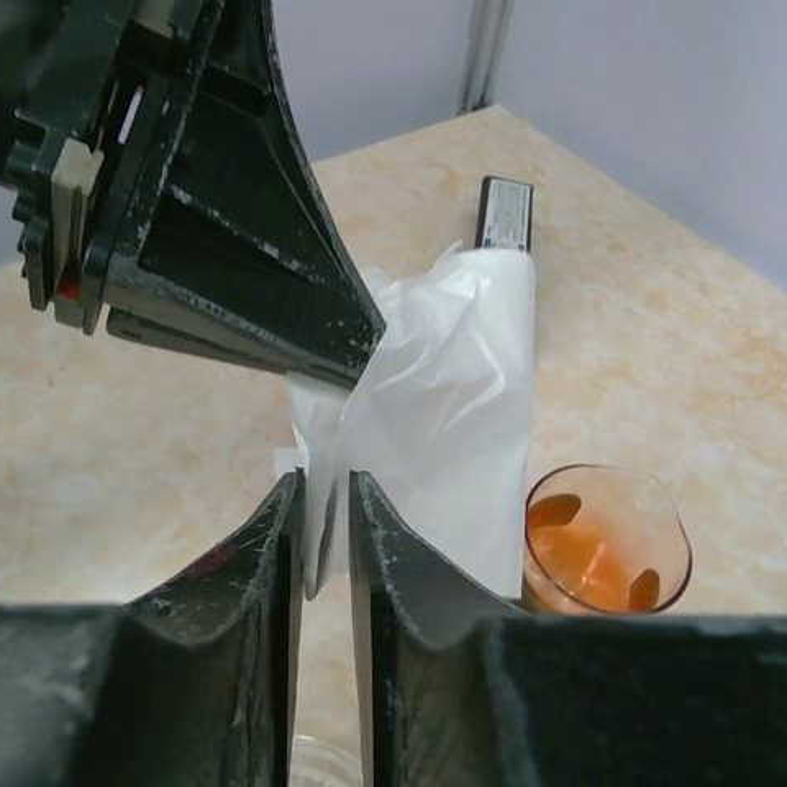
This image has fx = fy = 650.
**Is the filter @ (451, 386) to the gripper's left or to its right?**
right

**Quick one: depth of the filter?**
7.3 in

